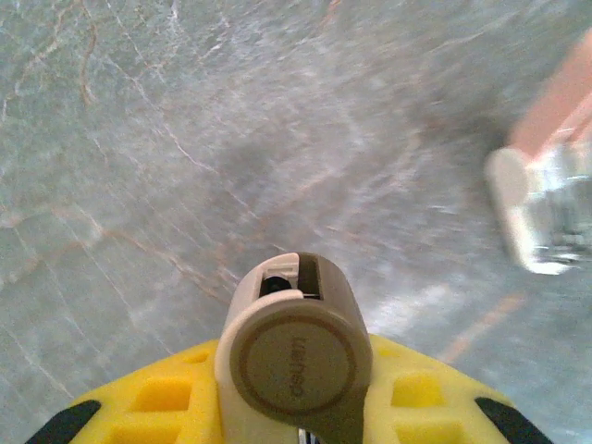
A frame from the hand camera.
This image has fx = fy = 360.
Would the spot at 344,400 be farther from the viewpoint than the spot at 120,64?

no

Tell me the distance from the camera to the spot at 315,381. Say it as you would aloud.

six centimetres

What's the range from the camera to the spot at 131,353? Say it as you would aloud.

sixteen centimetres

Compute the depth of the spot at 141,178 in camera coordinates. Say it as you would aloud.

fifteen centimetres

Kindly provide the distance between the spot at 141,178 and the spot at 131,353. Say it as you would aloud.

eight centimetres

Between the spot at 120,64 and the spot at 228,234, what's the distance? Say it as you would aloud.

eight centimetres

